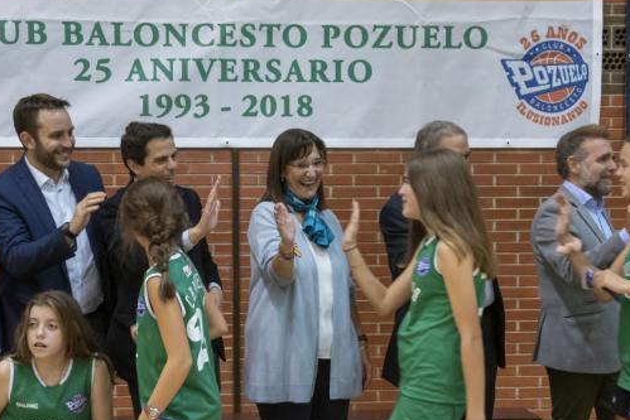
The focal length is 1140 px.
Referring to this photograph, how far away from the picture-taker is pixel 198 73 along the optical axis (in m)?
6.12

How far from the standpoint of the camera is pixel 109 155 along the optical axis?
6.13 metres

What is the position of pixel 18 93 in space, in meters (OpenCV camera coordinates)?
(-1.56, -0.61, 5.98)

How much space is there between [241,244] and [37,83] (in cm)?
140

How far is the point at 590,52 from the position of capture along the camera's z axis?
253 inches

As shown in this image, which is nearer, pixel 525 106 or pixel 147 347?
pixel 147 347

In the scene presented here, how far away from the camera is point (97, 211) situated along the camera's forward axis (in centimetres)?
467

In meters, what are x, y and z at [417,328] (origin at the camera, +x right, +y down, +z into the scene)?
(0.34, 0.40, 3.83)

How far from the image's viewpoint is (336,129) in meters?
6.23

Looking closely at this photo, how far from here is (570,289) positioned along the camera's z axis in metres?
4.78

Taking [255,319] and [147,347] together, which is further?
[255,319]

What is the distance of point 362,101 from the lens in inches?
245

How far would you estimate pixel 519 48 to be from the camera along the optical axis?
6.34 m

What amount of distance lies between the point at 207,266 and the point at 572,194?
1.58 metres

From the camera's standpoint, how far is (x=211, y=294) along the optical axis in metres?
4.57

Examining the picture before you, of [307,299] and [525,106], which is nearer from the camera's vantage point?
[307,299]

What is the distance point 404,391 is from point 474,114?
9.23 feet

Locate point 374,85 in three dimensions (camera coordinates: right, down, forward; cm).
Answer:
(32, -68, 623)

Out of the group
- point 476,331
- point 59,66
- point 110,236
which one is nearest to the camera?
point 476,331

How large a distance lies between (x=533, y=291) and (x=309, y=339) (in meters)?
2.25

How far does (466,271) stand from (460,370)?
0.34 meters

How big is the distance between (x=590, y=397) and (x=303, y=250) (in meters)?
1.39

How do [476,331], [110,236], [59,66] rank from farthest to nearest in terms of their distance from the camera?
[59,66] > [110,236] > [476,331]
